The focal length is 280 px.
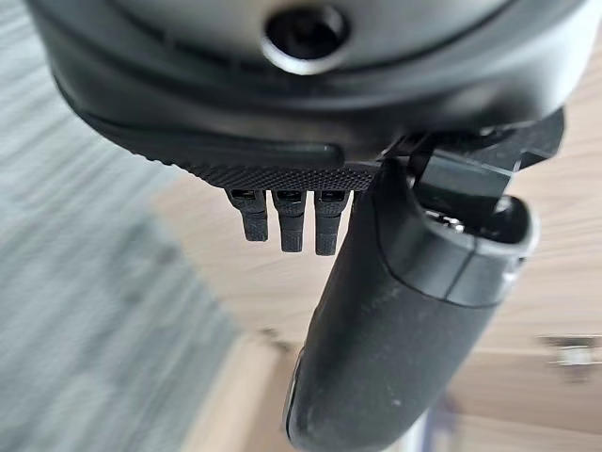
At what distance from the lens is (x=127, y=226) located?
52.2cm

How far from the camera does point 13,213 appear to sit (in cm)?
40.8

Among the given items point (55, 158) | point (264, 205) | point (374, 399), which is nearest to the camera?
point (374, 399)

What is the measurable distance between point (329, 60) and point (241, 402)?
0.682m

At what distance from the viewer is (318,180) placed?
0.087 meters

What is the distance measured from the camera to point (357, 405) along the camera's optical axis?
67mm

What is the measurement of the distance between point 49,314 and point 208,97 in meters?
0.555

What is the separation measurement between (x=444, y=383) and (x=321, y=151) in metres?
0.055

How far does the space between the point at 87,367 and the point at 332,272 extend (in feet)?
1.853

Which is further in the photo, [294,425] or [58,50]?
[294,425]

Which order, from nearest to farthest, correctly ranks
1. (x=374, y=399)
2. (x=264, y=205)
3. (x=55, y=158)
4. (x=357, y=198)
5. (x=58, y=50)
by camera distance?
1. (x=58, y=50)
2. (x=374, y=399)
3. (x=357, y=198)
4. (x=264, y=205)
5. (x=55, y=158)

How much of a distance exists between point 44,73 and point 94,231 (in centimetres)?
26.7

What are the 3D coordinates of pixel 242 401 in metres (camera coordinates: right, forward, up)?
(-0.150, 0.598, -0.340)

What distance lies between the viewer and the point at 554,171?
209 mm

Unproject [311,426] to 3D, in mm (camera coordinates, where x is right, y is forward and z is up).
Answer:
(-1, 74, -48)

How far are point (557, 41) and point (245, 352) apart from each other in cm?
66.7

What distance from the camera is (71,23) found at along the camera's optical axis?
0.040 m

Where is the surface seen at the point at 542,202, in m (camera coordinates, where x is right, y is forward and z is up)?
(0.182, 0.225, 0.029)

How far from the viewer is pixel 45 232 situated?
0.433m

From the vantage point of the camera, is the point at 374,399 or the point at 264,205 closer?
the point at 374,399

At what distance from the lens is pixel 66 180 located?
462 mm

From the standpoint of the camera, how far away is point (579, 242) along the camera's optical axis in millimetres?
230

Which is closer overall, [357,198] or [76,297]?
[357,198]
